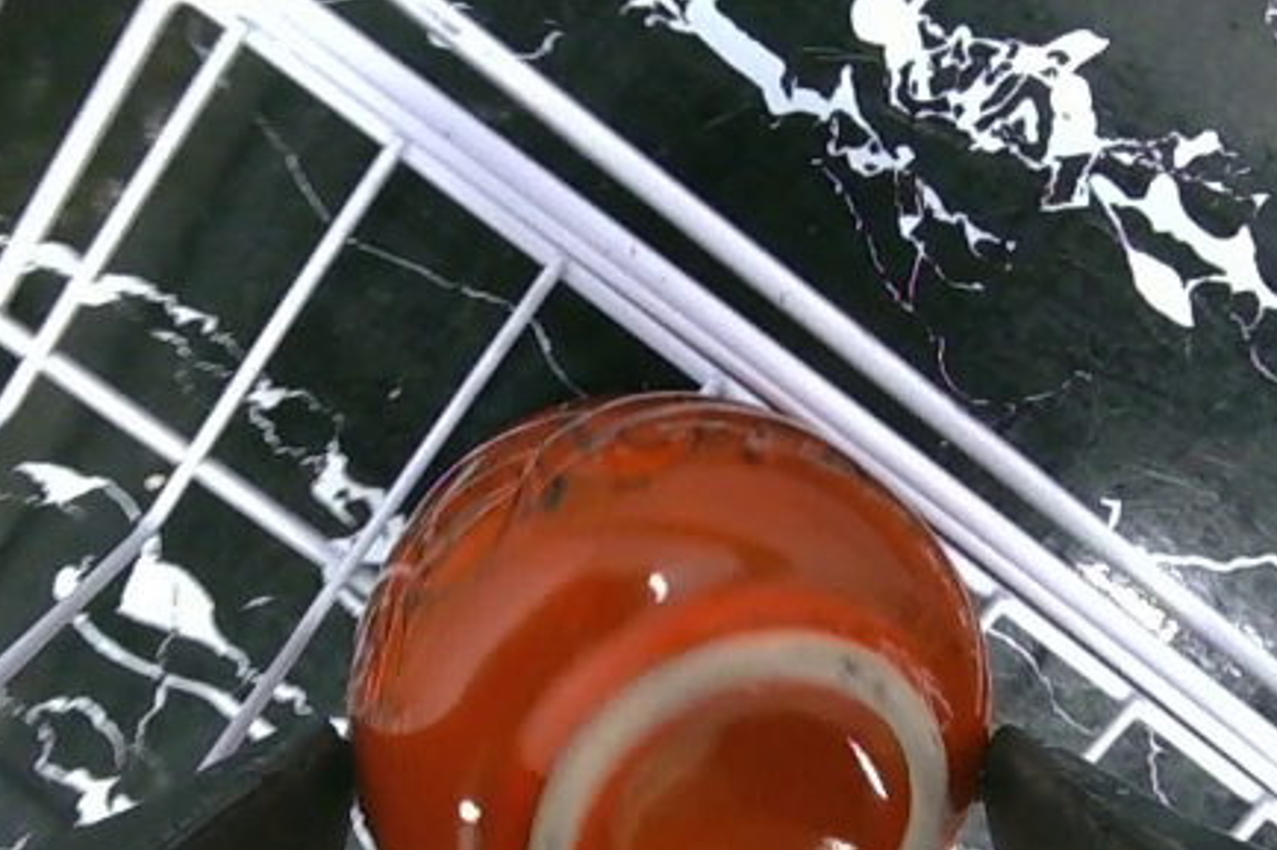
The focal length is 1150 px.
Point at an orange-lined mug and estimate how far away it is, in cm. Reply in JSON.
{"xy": [669, 669], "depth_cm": 11.6}
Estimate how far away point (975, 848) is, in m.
0.224
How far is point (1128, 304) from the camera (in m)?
0.198
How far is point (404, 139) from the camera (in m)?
0.198
